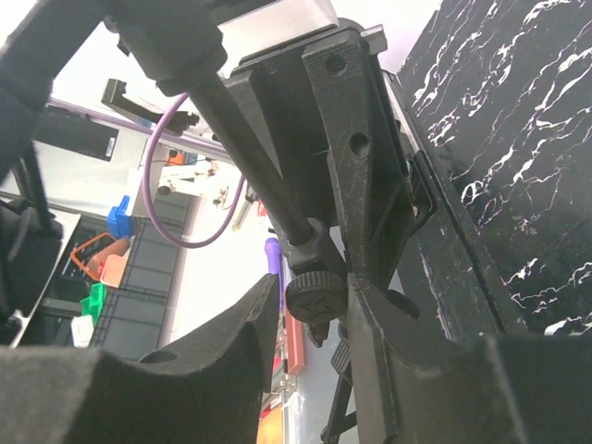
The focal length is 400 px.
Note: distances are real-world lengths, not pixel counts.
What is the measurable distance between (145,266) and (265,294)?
8.786 ft

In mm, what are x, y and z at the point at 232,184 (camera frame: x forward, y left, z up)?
(1639, 253, 151)

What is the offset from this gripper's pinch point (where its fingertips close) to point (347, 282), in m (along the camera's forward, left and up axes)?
(0.002, -0.013, -0.002)

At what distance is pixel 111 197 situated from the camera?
10.452ft

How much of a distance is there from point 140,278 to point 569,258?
253.2 centimetres

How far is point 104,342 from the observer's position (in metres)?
2.28

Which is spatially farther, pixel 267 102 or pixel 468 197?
pixel 468 197

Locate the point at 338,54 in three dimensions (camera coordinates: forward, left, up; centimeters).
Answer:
(15.8, -1.7, 6.6)

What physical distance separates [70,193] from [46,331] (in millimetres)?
1068

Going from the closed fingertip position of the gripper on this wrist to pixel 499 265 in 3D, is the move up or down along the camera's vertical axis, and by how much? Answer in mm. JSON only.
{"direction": "down", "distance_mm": 26}

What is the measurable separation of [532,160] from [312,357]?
559 millimetres

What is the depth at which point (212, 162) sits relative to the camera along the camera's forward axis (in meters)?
1.59

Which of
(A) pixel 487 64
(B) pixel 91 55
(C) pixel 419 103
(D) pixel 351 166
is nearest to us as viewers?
(D) pixel 351 166

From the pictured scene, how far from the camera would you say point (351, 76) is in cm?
15.9

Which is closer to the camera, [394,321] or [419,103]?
[394,321]

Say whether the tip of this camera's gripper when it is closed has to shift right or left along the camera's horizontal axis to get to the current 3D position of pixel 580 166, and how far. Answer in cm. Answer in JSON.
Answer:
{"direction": "right", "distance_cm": 25.8}

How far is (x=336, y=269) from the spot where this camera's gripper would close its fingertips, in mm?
9

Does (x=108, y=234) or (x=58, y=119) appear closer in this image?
(x=58, y=119)

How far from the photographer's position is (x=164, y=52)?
0.10 m

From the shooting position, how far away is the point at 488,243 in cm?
44.0

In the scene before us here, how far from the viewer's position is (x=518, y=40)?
477mm

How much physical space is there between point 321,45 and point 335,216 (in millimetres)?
89

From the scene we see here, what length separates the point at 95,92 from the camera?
0.82 meters

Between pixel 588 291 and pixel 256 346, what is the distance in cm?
33.7

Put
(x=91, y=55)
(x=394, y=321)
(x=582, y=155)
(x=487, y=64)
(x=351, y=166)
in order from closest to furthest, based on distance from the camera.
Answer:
(x=394, y=321) → (x=351, y=166) → (x=582, y=155) → (x=487, y=64) → (x=91, y=55)

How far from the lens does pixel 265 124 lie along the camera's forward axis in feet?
0.58

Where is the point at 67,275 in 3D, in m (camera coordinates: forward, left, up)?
(2.754, 1.531, -0.357)
